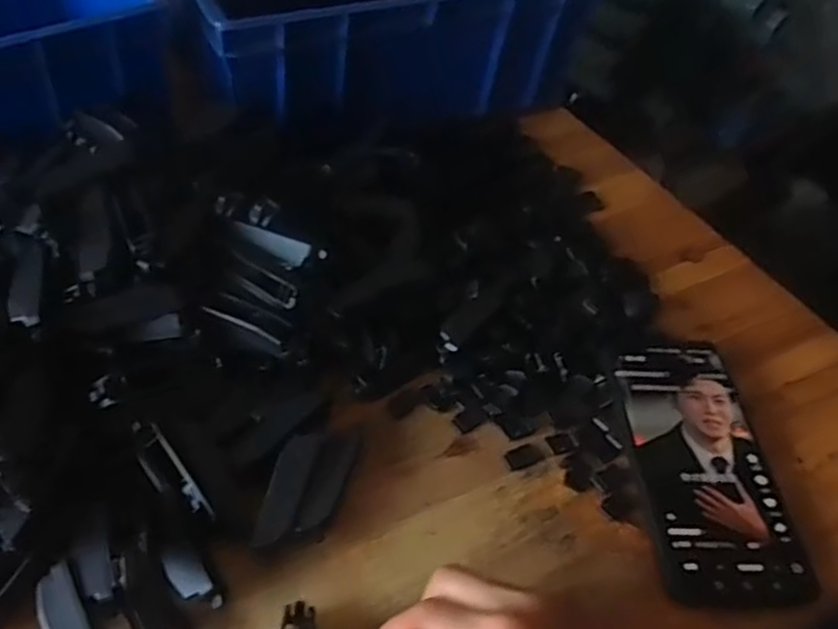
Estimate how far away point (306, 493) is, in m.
0.366
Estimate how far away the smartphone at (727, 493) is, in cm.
39.7
